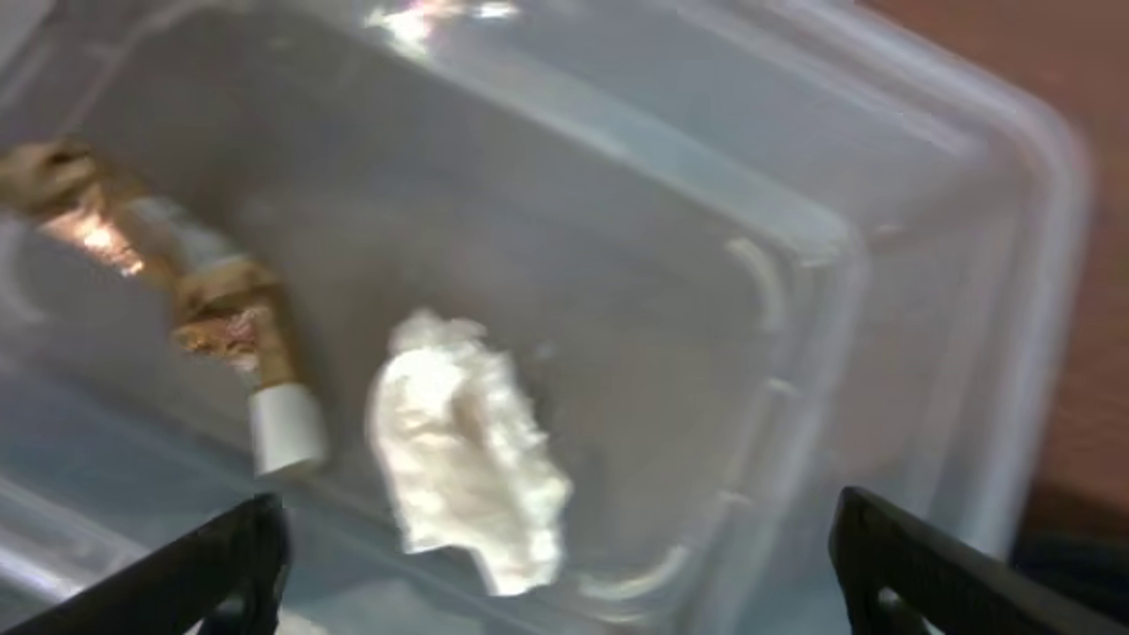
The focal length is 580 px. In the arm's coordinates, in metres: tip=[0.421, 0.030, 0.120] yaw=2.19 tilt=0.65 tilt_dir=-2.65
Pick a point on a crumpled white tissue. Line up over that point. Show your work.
Crumpled white tissue: at (468, 448)
Spot straight below the gripper: (539, 486)
Error right in the image ≈ -0.020 m
Error up in the image ≈ 0.010 m
Image right, in the arm's axes = (cos(yaw), sin(yaw)) = (cos(2.19), sin(2.19)) = (-0.580, 0.814)
Image up, in the arm's axes = (-sin(yaw), cos(yaw)) = (-0.814, -0.580)
Move = error right * image right + error up * image up = -0.020 * (-0.580, 0.814) + 0.010 * (-0.814, -0.580) = (0.003, -0.022) m
Goal = tip + move = (0.421, 0.030) + (0.003, -0.022) = (0.424, 0.008) m
Length of the move = sqrt(0.003^2 + (-0.022)^2) = 0.022 m
Lined up before moving (within 0.02 m)? 0.022 >= 0.02, so no
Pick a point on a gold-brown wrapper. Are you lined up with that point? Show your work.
Gold-brown wrapper: at (159, 265)
Spot straight below the gripper: (539, 486)
Error right in the image ≈ -0.124 m
Error up in the image ≈ 0.066 m
Image right, in the arm's axes = (cos(yaw), sin(yaw)) = (cos(2.19), sin(2.19)) = (-0.580, 0.814)
Image up, in the arm's axes = (-sin(yaw), cos(yaw)) = (-0.814, -0.580)
Move = error right * image right + error up * image up = -0.124 * (-0.580, 0.814) + 0.066 * (-0.814, -0.580) = (0.018, -0.139) m
Goal = tip + move = (0.421, 0.030) + (0.018, -0.139) = (0.439, -0.109) m
Length of the move = sqrt(0.018^2 + (-0.139)^2) = 0.140 m
Lined up (within 0.02 m)? 0.140 >= 0.02, so no
